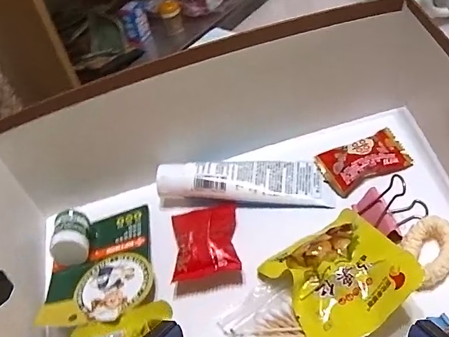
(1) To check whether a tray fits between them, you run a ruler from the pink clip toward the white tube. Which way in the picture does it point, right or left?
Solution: left
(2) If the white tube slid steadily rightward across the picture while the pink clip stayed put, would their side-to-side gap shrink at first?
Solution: yes
